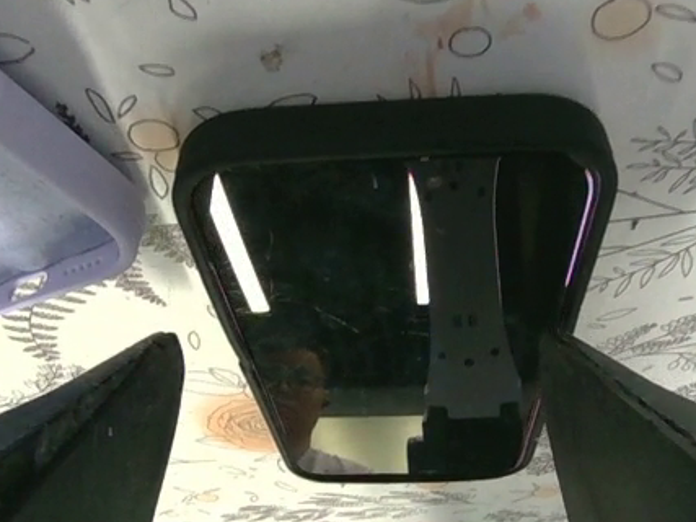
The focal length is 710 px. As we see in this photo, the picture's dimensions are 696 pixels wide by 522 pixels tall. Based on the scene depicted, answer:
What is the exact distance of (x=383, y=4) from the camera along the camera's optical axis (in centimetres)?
10.2

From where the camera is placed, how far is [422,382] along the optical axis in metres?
0.172

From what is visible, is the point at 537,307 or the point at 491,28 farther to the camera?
the point at 537,307

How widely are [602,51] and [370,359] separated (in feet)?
0.282

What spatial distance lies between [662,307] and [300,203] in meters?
0.098

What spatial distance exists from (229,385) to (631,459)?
128mm

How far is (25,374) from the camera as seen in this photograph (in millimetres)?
195

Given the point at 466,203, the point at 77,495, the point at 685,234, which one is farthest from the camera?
the point at 685,234

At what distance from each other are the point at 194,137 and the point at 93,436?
49 mm

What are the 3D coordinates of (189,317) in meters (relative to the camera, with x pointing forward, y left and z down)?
(0.171, 0.038, 0.014)

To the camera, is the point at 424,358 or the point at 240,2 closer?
the point at 240,2

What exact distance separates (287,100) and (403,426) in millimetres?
108

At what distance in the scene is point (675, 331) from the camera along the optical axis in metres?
0.176

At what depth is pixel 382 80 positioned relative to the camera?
113 millimetres

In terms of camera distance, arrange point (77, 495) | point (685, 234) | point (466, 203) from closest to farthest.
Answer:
point (77, 495)
point (466, 203)
point (685, 234)

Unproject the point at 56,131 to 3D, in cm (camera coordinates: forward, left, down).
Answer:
(11.5, 4.7, -2.1)

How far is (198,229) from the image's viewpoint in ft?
0.420

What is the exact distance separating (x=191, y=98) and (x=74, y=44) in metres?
0.019

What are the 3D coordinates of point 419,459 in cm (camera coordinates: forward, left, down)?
(21.1, -2.1, 5.9)

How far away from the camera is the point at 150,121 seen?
0.121 meters

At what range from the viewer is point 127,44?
4.25 inches

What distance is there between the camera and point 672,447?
0.084 m

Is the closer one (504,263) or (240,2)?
(240,2)
